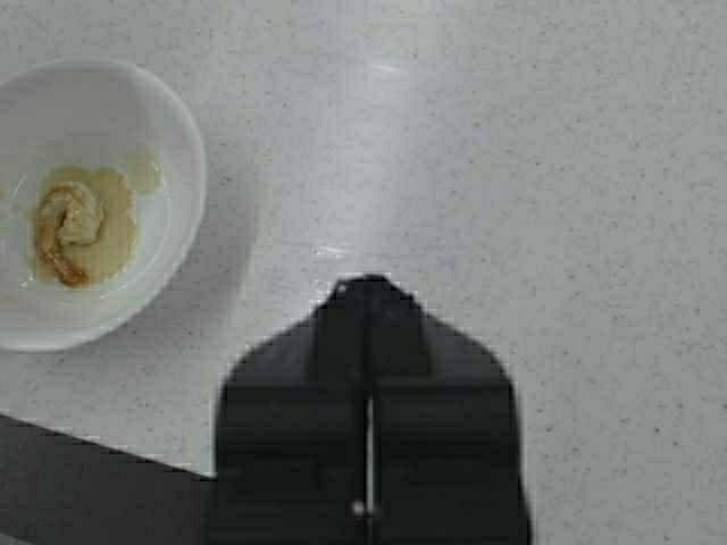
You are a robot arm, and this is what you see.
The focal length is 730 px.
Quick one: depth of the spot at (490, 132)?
0.364 meters
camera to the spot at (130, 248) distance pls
0.363 meters
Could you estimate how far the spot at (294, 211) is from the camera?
0.368 meters
